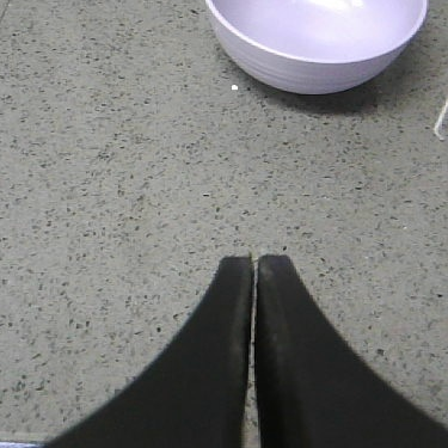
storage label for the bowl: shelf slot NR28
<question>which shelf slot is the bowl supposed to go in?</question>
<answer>the bowl goes in shelf slot NR28.</answer>
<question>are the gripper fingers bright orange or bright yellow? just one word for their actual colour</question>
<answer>black</answer>
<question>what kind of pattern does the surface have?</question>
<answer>fine dark speckles on grey</answer>
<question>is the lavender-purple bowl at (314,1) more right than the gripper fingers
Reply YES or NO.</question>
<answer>YES.</answer>
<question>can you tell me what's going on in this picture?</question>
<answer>a pale lavender bowl sits near the top of a speckled grey surface, with two dark gripper fingers reaching in from the bottom and a bit of something white at the right edge.</answer>
